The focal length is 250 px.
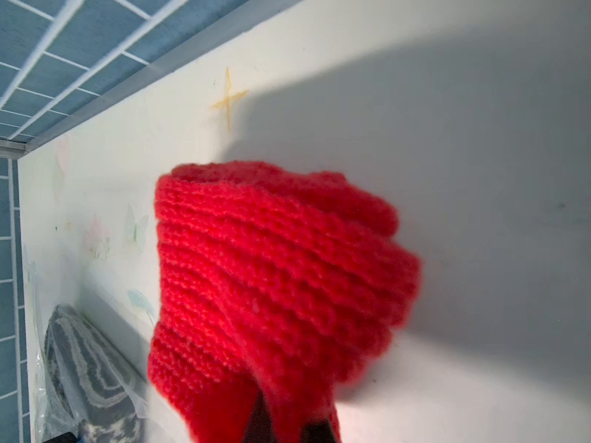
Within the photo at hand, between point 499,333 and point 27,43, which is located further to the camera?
point 27,43

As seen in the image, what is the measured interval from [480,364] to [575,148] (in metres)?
0.073

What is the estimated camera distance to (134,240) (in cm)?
22.9

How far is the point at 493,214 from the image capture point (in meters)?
0.093

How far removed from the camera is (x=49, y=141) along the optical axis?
1.244 feet

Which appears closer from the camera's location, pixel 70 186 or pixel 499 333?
pixel 499 333

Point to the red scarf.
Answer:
(269, 275)

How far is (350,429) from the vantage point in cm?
11.9

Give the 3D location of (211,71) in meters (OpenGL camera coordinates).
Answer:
(-0.059, 0.097, -0.172)

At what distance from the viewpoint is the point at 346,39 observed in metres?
0.120

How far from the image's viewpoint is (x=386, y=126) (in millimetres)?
111

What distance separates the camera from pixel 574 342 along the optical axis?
82 mm

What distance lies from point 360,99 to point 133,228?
0.226 m

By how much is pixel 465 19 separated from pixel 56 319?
0.404m

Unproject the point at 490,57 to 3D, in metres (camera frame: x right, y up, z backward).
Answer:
(0.068, 0.054, -0.093)

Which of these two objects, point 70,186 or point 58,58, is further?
point 70,186

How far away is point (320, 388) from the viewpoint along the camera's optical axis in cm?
6.7
